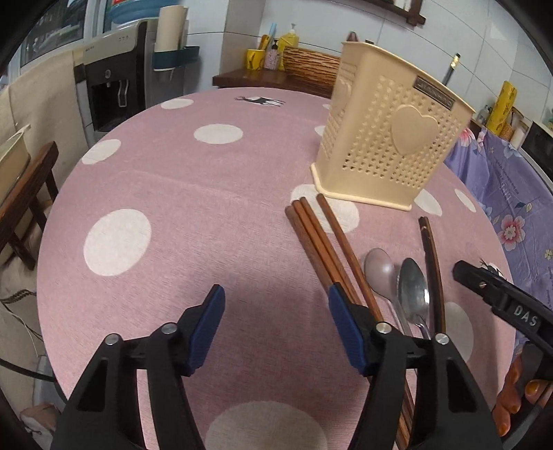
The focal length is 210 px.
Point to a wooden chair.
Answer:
[31, 194]

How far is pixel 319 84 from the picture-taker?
1.948 ft

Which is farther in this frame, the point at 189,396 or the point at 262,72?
the point at 262,72

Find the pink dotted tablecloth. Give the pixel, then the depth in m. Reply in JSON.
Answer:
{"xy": [194, 194], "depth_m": 0.184}

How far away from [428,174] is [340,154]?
0.11 m

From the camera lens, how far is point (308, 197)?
208mm

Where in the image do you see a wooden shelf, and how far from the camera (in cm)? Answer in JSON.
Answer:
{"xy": [277, 76], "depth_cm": 66.8}

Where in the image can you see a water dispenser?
(114, 87)

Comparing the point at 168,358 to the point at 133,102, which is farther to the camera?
the point at 133,102

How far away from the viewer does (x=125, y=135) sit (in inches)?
9.62

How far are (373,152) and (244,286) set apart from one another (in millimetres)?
159

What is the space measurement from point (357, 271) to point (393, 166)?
112mm

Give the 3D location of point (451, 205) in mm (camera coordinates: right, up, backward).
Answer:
(307, 48, -278)

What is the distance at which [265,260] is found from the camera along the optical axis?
0.505ft

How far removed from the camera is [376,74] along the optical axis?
0.11m

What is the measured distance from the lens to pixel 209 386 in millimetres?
93

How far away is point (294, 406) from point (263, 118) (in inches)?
15.01

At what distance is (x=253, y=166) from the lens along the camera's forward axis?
227 mm

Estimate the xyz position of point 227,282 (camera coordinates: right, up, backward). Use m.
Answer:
(-0.033, -0.034, -0.137)

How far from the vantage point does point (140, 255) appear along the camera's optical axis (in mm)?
136

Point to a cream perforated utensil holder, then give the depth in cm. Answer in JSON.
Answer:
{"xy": [387, 138], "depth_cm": 15.8}
